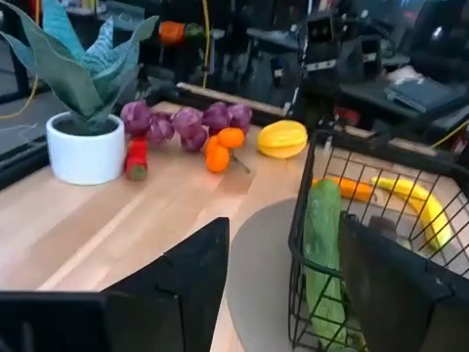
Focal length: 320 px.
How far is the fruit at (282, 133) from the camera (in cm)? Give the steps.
True span ≈ 7.2 cm
Edge pixels: (282, 120), (282, 157)
Span in the image = 157 - 120 = 37 px
Distance from the camera = focal length * true span / span in the image = 320 * 7.2 / 37 = 62.3 cm
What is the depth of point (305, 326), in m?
0.308
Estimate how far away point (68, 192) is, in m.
0.426
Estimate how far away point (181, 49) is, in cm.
216.4
